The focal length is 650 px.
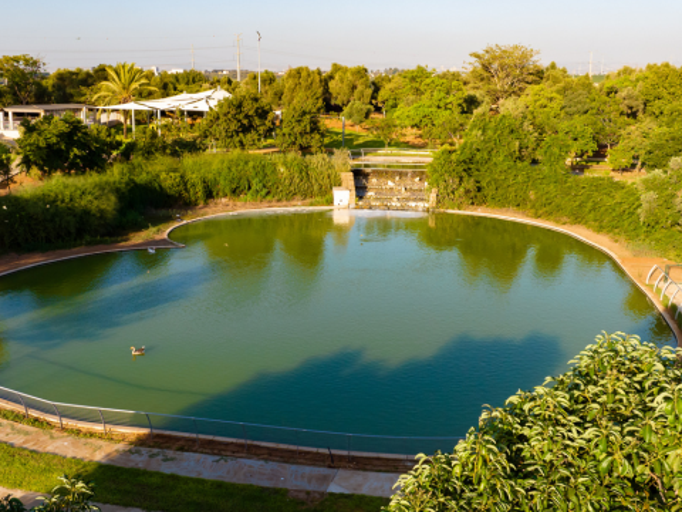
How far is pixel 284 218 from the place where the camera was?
44693mm

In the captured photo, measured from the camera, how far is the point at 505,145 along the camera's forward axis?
45571mm

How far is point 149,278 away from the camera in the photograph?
31062 mm

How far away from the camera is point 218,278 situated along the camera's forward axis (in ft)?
103

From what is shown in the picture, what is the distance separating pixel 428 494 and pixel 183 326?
18733 millimetres

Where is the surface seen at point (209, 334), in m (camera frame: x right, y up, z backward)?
(-5.00, -3.00, -24.38)

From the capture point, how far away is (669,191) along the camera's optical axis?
35017mm

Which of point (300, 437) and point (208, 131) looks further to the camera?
point (208, 131)

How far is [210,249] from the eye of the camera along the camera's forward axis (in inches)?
1434

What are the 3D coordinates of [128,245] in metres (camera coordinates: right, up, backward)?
(-12.08, 0.61, -36.18)

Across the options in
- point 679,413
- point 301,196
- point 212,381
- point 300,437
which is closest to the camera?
point 679,413

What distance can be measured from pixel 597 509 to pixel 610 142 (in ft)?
190

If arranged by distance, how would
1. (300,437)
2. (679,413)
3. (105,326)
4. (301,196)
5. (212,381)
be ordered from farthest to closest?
(301,196) → (105,326) → (212,381) → (300,437) → (679,413)

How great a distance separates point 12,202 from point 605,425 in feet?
110

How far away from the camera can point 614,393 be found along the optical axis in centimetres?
878

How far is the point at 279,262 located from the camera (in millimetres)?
34180

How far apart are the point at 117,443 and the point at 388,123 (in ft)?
173

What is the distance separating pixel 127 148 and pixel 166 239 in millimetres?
11912

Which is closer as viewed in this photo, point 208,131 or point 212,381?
point 212,381

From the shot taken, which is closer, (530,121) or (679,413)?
(679,413)

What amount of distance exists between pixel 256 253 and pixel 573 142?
29352 mm

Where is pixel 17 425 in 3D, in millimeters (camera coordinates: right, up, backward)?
(-8745, -4595, -17056)

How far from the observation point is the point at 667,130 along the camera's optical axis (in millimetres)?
48567
